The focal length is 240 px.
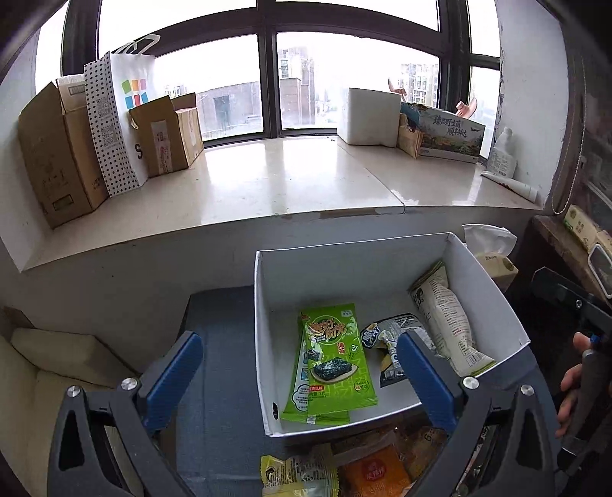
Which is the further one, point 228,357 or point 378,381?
point 228,357

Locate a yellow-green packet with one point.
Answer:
(298, 474)

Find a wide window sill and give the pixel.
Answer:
[287,183]

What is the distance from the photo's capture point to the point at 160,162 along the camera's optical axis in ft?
1.65

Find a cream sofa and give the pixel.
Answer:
(23, 374)

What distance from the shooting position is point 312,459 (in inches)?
7.11

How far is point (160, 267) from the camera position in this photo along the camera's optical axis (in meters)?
0.34

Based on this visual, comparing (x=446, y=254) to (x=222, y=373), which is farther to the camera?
(x=446, y=254)

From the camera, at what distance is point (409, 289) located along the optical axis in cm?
36.3

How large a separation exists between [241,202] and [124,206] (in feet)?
0.98

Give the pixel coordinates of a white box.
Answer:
[264, 344]

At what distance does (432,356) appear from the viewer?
0.08 m

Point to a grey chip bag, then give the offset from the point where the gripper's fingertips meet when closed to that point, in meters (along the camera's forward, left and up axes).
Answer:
(386, 340), offset (0.137, -0.105, -0.059)

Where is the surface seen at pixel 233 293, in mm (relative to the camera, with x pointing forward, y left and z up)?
(393, 118, -48)

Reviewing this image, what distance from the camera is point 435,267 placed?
0.34 m

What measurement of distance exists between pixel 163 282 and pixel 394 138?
71.7 centimetres

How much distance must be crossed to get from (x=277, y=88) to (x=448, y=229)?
677 millimetres

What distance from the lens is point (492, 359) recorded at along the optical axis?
21.0 cm

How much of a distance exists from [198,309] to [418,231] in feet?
1.33

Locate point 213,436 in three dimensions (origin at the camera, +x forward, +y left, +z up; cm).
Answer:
(21.6, 10.8, -20.9)

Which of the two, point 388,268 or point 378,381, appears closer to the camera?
point 378,381

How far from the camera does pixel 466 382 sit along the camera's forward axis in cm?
6.3

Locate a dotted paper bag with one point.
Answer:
[119, 118]
